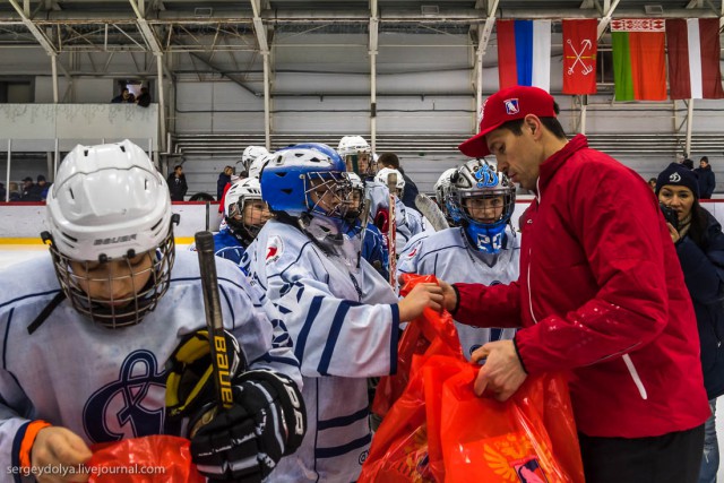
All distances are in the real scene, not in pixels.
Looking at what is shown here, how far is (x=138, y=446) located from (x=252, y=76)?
45.7 ft

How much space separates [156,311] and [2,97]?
1566 centimetres

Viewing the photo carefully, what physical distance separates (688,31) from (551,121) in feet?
39.7

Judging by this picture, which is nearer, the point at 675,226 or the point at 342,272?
the point at 342,272

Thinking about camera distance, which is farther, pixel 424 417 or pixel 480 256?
pixel 480 256

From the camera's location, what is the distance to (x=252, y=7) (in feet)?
37.3

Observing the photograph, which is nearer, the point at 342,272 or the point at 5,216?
the point at 342,272

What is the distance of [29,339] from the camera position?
1.07 m

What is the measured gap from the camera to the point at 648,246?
125cm

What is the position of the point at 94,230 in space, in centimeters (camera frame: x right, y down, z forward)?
(-44, -2, 100)

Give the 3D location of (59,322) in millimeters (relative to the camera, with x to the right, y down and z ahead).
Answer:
(-546, 147, 1088)

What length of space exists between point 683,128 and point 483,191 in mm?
13558

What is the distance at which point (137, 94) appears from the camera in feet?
45.6

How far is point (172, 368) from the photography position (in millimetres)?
1127

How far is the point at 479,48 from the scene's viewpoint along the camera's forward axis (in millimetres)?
12430

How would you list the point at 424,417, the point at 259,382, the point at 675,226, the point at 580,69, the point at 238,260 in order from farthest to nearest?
the point at 580,69
the point at 238,260
the point at 675,226
the point at 424,417
the point at 259,382

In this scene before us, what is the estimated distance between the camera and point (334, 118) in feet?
45.3

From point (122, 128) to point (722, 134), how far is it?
1334 centimetres

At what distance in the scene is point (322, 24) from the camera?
41.9ft

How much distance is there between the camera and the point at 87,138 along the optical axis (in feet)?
41.3

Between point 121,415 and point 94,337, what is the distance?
0.17 metres

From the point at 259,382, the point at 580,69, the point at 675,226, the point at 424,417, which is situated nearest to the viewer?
the point at 259,382

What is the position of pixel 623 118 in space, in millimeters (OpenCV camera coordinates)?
(6076, -2861, 13977)
